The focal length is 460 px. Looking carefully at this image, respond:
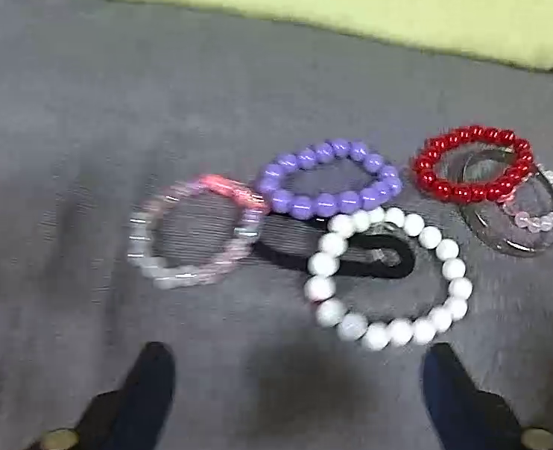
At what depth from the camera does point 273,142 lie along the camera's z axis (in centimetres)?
21.1

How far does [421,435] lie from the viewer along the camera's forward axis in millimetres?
146

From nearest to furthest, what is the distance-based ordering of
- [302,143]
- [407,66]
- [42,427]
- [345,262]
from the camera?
[42,427], [345,262], [302,143], [407,66]

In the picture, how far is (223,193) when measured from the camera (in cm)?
18.8

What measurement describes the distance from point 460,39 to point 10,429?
327mm

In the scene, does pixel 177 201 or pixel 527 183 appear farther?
pixel 527 183

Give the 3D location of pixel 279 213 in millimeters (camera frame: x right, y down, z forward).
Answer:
(1, -5, 190)

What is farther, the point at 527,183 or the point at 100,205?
the point at 527,183

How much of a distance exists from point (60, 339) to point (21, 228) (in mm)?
53

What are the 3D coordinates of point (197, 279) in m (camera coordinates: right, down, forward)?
(-0.029, 0.020, 0.168)

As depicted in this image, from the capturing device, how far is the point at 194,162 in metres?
0.199

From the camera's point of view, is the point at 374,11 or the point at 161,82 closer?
the point at 161,82

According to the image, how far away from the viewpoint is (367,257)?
181 millimetres

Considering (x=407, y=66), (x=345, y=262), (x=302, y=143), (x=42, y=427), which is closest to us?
(x=42, y=427)

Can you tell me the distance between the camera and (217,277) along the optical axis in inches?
6.73

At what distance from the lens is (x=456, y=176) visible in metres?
0.216

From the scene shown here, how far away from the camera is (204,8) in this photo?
0.877ft

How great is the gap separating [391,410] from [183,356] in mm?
76

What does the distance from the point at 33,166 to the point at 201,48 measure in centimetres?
11.5

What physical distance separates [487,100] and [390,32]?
0.249 feet

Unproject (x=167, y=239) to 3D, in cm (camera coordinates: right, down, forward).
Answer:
(-4.3, 0.6, 17.7)

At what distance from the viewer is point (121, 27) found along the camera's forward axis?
0.812ft

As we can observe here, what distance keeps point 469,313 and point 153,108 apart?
17.3cm
